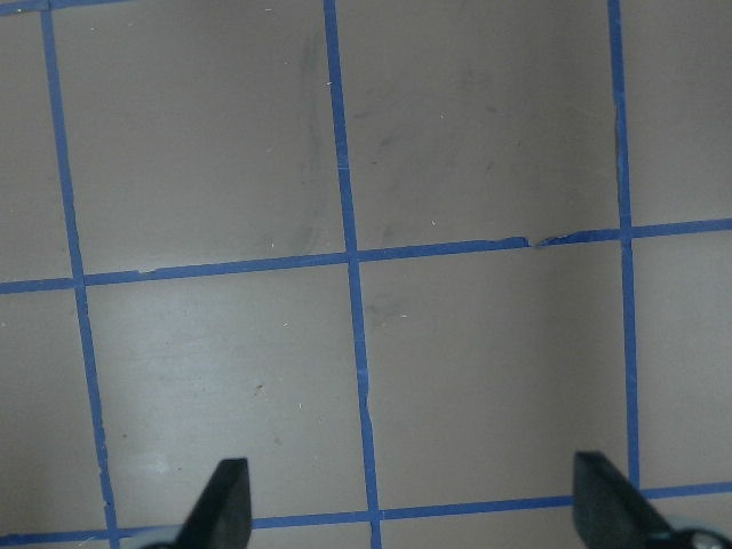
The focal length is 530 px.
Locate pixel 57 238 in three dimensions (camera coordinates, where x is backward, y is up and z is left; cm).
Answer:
(-46.6, 3.4, 27.2)

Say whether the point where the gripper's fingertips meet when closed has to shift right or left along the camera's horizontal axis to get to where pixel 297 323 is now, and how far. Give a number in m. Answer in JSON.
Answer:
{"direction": "left", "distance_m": 0.074}

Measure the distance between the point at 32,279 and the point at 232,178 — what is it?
202 mm

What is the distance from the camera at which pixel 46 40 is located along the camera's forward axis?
0.448 meters

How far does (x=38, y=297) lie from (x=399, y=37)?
38.9cm

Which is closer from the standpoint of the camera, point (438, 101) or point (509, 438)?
point (438, 101)

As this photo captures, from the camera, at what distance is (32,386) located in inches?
18.94

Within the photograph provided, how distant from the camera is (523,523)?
48.6 centimetres

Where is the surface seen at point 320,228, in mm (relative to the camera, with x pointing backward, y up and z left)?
(-461, 42, 40)

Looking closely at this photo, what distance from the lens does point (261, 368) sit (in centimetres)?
47.5

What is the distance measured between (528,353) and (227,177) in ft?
1.001

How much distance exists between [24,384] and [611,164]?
1.821 ft

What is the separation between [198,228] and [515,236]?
275mm

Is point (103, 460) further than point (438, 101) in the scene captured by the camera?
Yes

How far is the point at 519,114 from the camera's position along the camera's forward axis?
448 mm

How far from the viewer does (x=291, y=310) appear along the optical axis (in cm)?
46.9

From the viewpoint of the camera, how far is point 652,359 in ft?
1.533

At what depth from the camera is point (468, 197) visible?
45.6cm

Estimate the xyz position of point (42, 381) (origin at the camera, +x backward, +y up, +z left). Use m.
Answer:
(-0.480, -0.095, 0.295)

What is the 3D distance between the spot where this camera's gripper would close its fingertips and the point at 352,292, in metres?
0.310

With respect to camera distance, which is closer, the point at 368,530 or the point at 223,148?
the point at 223,148

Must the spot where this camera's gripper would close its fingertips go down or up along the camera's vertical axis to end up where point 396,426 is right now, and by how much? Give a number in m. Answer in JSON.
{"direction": "down", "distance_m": 0.077}

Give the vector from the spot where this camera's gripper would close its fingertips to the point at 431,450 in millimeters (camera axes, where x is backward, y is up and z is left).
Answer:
(-319, -99, -46)

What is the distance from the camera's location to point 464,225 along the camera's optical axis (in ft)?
1.504

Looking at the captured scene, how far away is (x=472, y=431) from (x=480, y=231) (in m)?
0.179
